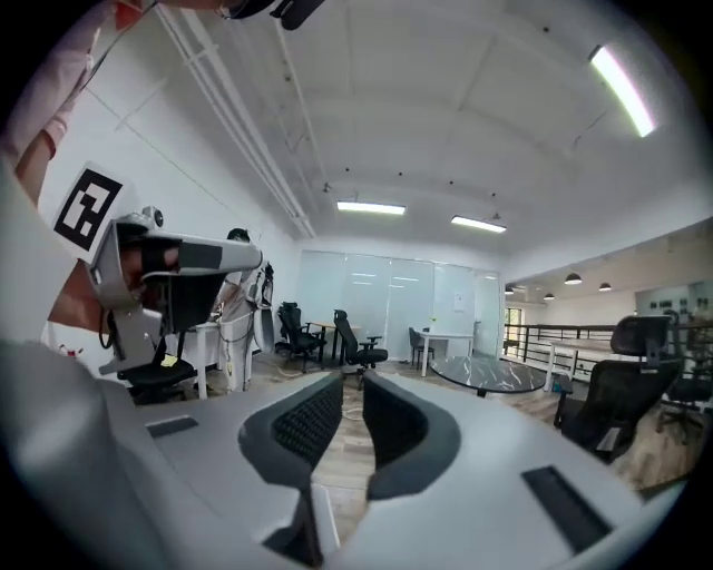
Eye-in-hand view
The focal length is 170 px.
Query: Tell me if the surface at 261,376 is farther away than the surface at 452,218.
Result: no
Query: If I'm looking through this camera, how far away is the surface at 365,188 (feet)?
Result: ~10.1 ft
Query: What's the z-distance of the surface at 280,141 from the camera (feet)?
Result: ~7.0 ft
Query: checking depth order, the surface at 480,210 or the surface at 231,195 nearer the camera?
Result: the surface at 231,195
